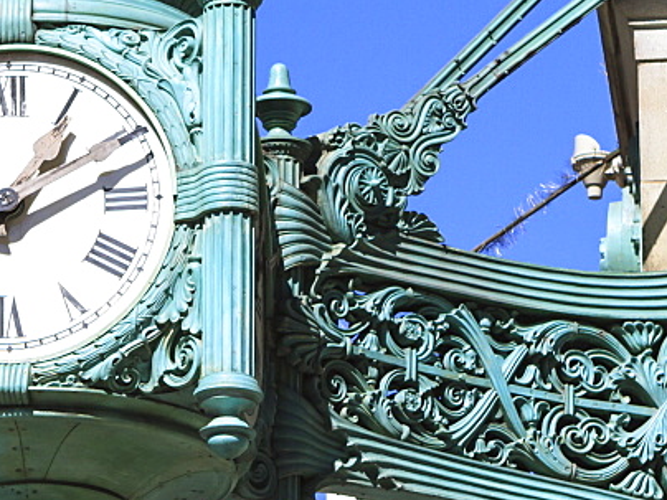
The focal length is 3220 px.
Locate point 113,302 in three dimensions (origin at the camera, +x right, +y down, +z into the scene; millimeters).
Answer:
(-824, 197, 12021)

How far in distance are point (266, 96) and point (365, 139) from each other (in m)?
0.45

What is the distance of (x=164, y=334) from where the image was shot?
11925 mm

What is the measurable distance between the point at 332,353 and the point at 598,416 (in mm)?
1108

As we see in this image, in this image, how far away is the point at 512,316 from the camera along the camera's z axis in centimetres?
1284

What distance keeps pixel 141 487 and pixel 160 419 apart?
0.70 metres

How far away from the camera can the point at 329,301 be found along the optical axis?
41.4ft

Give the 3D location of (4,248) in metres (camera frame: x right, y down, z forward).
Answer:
(-1.25, -0.01, 12.16)

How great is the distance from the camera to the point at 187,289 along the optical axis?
12.0 meters

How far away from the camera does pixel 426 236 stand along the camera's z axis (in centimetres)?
1288

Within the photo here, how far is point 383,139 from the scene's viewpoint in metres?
12.9

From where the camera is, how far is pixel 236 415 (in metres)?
11.8

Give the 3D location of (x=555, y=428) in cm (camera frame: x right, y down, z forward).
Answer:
(87, 70, 1274)

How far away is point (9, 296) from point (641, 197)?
3.04 m

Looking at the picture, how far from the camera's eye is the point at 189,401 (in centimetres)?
1195

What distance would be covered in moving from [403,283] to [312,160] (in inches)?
23.9

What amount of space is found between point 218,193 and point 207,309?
45 cm

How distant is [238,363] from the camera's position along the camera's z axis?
38.7 ft
